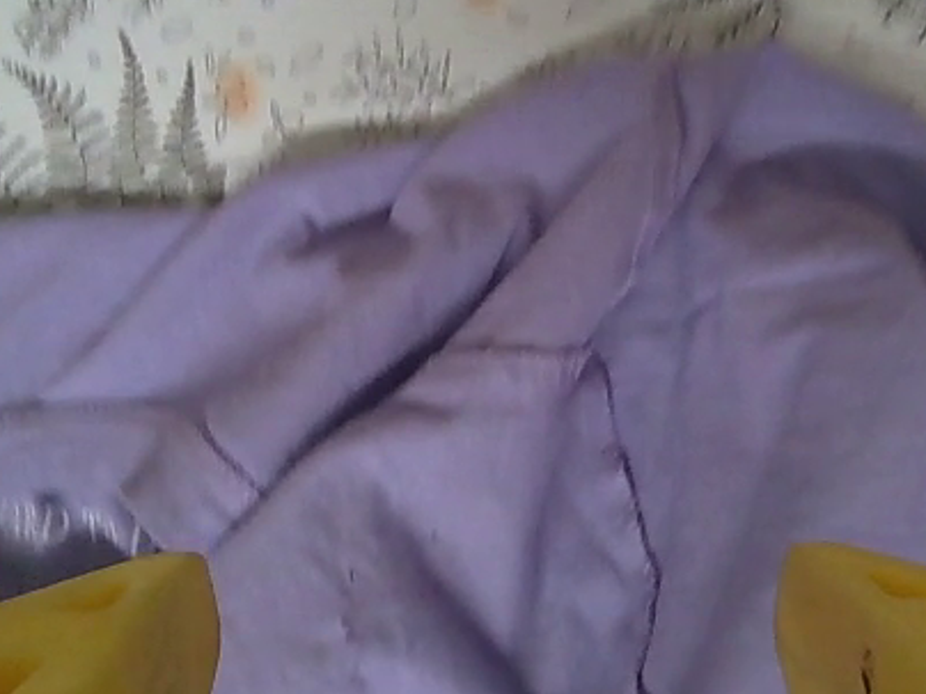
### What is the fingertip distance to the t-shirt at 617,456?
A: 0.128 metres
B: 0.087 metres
A

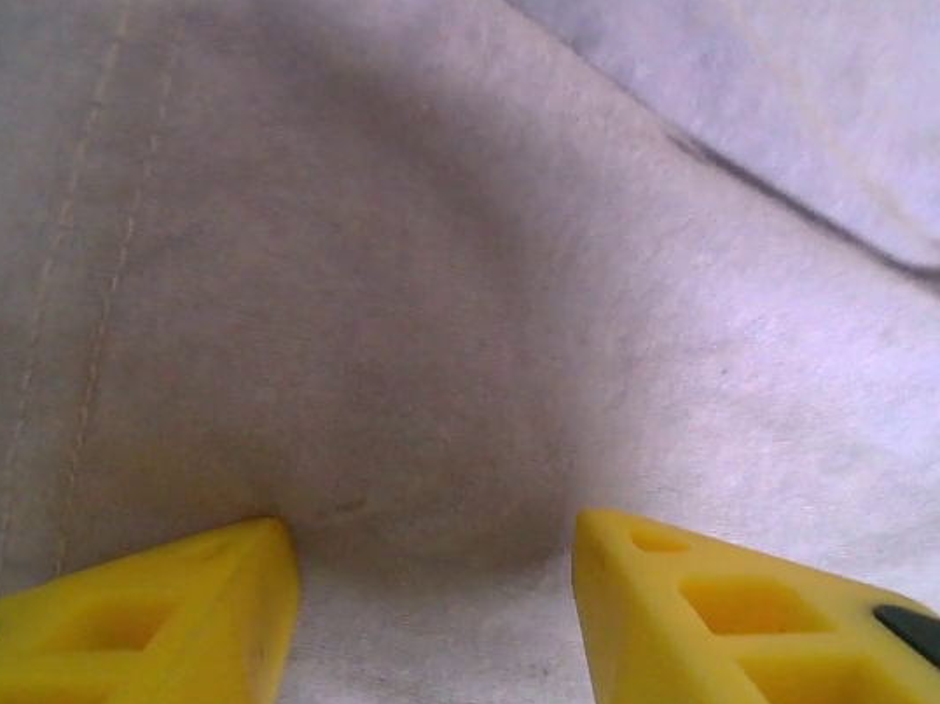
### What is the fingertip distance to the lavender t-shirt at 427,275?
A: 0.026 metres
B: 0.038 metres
B

